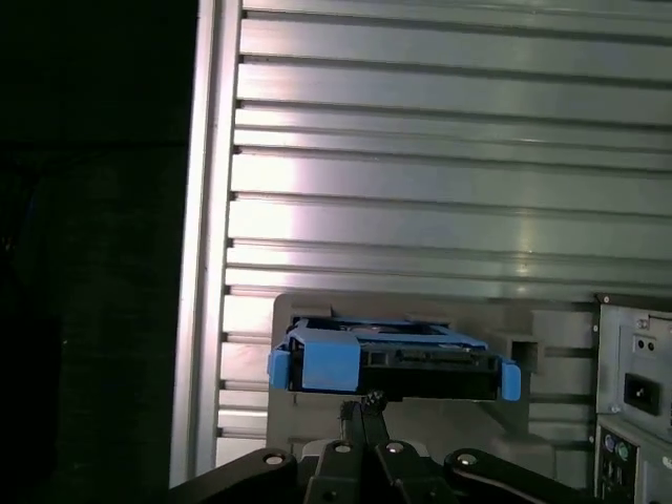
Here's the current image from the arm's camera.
### Is the camera more than 680 mm away from point column 58, row 410? Reply YES or NO.
YES.

### Compute the norm of the vector from point column 525, row 389 to point column 390, row 318. Tell me briefly.
Close to 130 mm.

### I want to know how far point column 380, row 309 is from the camera. Tell me briefly.
345 mm or so.

### Is the disk at column 387, row 362 nearer to the point the photo was taken from than the slatted metal table at column 441, row 169? Reply YES or NO.
YES.

### depth check: point column 652, row 463 vs point column 548, row 415, which is farther
Tell me briefly.
point column 548, row 415

